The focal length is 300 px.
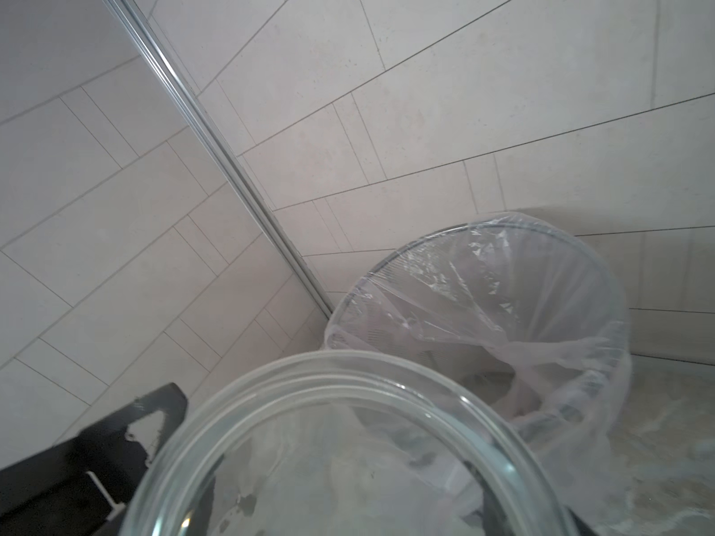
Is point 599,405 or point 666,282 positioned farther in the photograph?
point 666,282

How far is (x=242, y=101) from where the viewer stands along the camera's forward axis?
545 mm

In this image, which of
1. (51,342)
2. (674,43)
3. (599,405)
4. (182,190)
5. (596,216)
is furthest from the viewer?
(182,190)

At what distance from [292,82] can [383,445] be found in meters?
0.50

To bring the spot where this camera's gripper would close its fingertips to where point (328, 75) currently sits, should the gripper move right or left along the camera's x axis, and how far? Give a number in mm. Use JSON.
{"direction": "left", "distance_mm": 37}

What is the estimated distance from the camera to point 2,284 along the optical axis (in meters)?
0.42

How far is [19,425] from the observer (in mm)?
428

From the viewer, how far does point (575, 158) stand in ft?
1.17

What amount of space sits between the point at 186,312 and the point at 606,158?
710 mm

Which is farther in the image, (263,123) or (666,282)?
(263,123)

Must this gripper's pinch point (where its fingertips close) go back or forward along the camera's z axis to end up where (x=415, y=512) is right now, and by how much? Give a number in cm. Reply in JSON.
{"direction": "back", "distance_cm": 2.8}

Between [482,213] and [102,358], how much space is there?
681 millimetres

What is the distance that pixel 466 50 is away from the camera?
13.26 inches

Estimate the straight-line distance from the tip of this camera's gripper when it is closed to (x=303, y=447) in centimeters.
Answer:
2.5

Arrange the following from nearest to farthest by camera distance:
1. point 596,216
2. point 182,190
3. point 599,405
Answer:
1. point 599,405
2. point 596,216
3. point 182,190

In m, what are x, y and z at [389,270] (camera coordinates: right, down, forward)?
(0.040, 0.004, 0.406)

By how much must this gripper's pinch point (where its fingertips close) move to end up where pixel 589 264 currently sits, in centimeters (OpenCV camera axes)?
(19.6, -5.8, 17.0)

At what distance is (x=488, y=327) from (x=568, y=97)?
9.34 inches

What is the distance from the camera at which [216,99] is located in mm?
574

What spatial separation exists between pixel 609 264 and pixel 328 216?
45.8 cm

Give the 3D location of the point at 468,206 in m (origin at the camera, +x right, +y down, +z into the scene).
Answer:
(0.159, -0.081, 0.451)

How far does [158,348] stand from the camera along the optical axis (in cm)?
57.2

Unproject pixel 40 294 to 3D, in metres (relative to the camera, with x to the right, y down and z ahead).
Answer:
(-0.516, 0.039, 0.453)

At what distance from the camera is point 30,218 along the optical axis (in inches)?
17.62

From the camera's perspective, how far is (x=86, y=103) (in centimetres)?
49.9

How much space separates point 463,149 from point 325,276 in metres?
0.48

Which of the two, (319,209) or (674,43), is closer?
(674,43)
